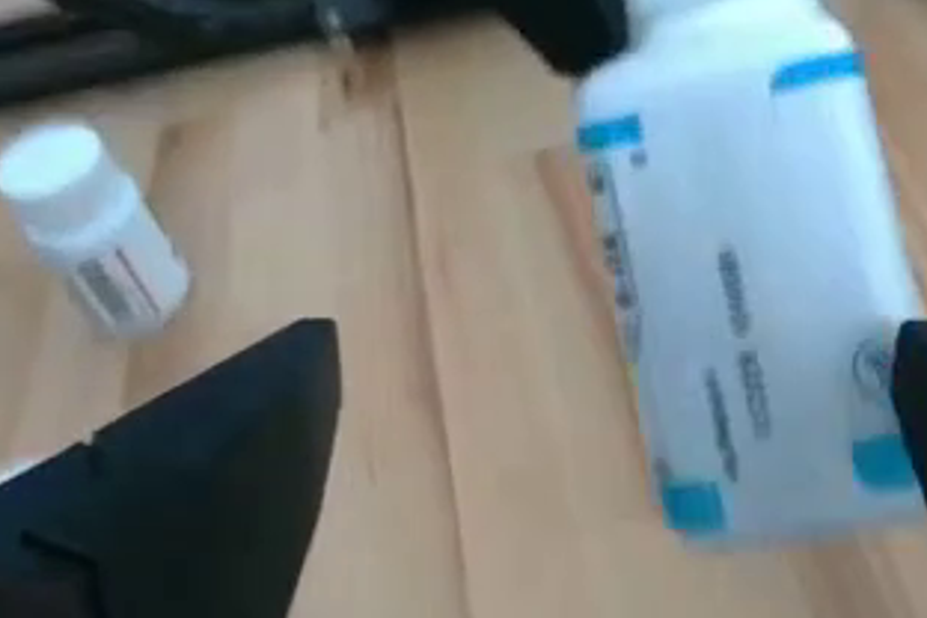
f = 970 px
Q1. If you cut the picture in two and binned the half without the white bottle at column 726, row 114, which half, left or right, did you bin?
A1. left

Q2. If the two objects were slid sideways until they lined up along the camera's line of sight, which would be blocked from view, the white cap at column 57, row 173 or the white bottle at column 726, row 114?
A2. the white cap

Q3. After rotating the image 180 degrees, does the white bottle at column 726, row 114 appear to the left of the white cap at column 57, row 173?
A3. yes

